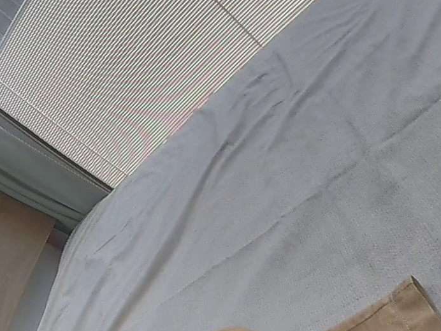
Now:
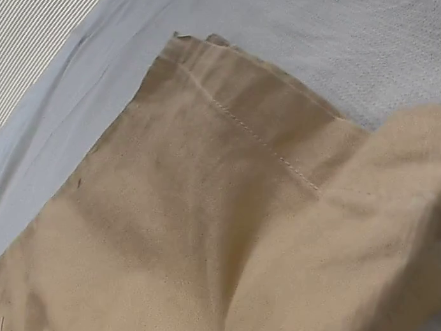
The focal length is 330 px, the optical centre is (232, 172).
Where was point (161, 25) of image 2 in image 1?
[337, 202]
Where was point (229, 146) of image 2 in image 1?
out of view
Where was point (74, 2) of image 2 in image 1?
[196, 76]
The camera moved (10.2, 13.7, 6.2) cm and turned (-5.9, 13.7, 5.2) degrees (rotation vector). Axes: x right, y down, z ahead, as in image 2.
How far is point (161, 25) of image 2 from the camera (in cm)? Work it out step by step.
In image 1: (337, 202)
Lens distortion: too large to triangulate
Depth ≈ 31.2 cm
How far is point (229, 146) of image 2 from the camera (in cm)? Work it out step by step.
In image 1: out of view, so can't triangulate
Depth ≈ 12.4 cm
